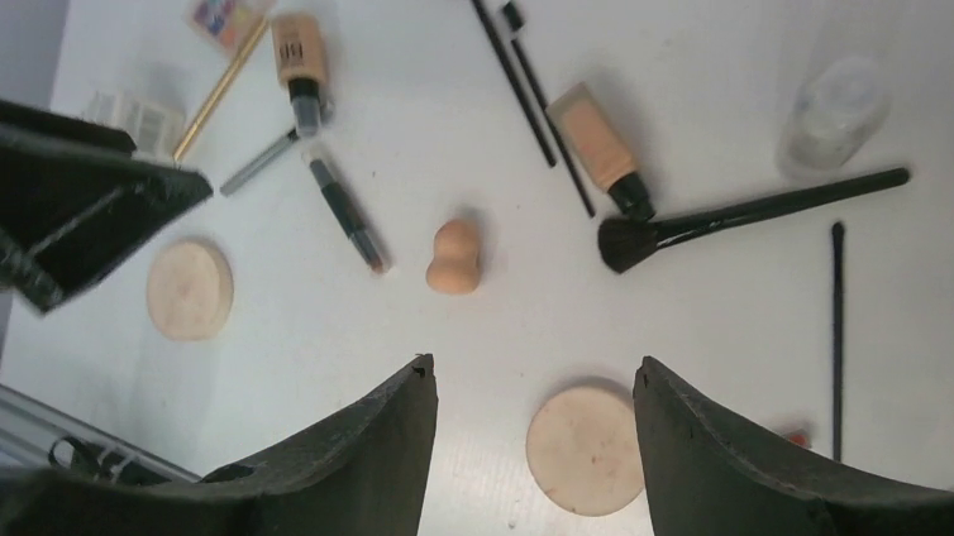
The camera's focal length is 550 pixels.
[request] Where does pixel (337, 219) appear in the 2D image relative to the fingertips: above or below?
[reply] Pixel (337, 219) appears above the fingertips in the 2D image.
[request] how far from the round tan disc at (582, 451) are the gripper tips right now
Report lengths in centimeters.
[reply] From the end effector fingertips to the round tan disc at (582, 451) it is 23.9 cm.
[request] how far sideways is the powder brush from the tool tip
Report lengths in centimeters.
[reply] In the left-right direction, the powder brush is displaced from the claw by 6.2 cm right.
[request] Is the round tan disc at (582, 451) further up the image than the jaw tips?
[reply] No.
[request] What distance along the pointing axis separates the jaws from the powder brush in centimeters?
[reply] Along where the gripper points, the separation between its tips and the powder brush is 17.8 cm.
